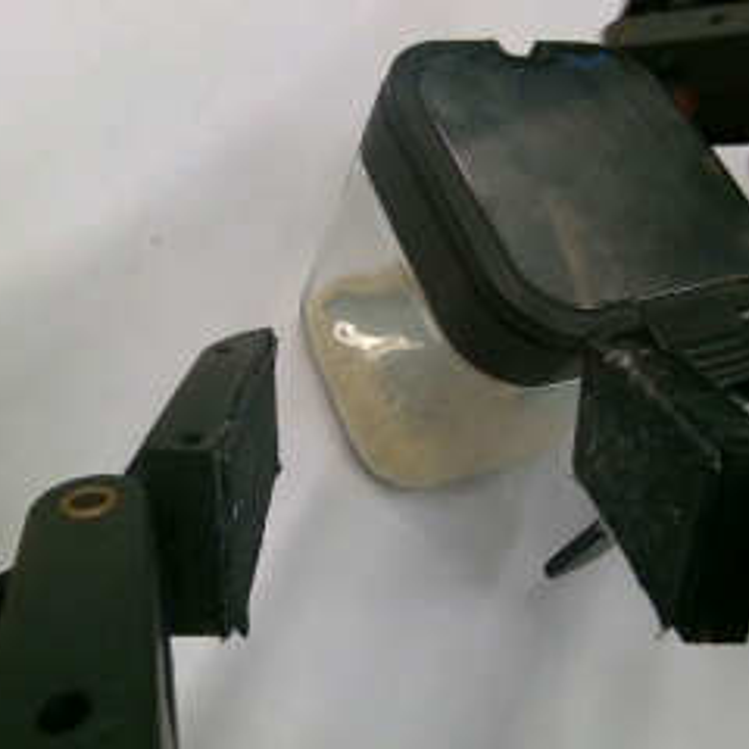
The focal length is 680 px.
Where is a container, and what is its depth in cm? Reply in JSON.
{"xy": [547, 223], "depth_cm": 13.3}
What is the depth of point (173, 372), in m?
0.184
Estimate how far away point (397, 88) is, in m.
0.136
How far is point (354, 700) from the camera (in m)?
0.158
